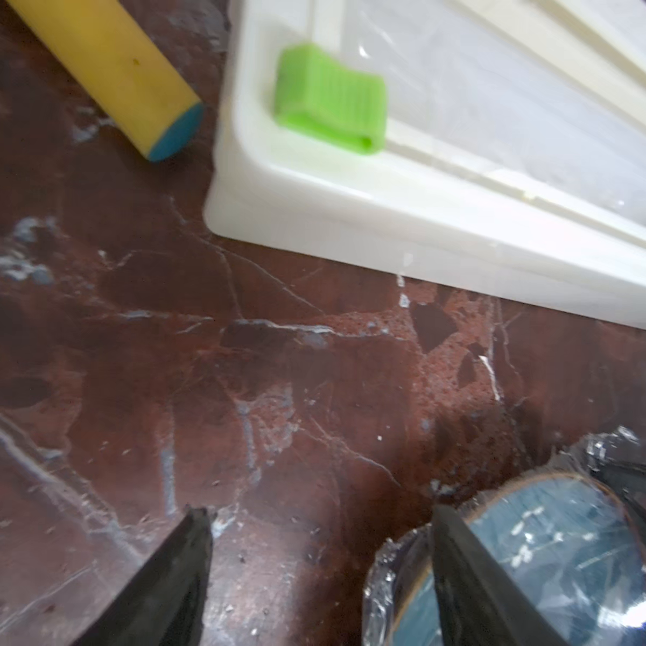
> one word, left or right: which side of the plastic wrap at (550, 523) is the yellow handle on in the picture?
left
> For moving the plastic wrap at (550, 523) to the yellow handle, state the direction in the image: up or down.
up
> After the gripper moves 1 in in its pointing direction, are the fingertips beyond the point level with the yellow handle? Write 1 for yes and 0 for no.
0
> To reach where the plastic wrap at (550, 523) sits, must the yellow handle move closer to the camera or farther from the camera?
farther
